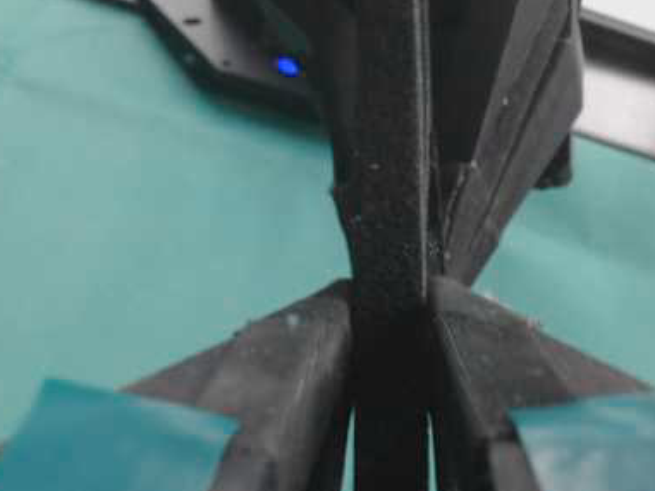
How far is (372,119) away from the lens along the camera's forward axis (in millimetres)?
153

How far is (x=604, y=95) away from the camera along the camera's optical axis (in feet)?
2.417

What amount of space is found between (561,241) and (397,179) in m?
0.465

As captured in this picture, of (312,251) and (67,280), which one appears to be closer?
(67,280)

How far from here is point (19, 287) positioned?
467mm

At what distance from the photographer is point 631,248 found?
61.5 centimetres

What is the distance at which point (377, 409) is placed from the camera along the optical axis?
14.8cm

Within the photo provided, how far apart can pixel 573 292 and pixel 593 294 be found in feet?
0.041

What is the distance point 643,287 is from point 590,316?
4.9 centimetres

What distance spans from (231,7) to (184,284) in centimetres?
20.5

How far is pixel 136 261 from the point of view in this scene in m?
0.498

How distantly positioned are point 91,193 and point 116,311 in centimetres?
7.5

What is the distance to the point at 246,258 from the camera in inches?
20.49

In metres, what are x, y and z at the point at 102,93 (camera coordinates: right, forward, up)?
(-0.118, 0.578, 0.079)

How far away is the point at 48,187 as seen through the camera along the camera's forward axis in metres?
0.515

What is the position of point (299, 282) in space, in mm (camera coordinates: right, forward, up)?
(-13, 518, -17)

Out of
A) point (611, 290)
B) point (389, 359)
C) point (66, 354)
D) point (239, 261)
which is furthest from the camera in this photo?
point (611, 290)

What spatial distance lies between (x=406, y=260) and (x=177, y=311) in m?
0.344

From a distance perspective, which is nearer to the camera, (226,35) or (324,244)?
(324,244)

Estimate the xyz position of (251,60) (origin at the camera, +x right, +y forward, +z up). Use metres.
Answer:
(-0.041, 0.605, 0.102)

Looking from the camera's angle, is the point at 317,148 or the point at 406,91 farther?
the point at 317,148

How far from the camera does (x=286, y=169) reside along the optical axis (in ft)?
1.890

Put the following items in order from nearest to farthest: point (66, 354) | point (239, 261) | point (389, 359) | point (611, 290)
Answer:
point (389, 359), point (66, 354), point (239, 261), point (611, 290)
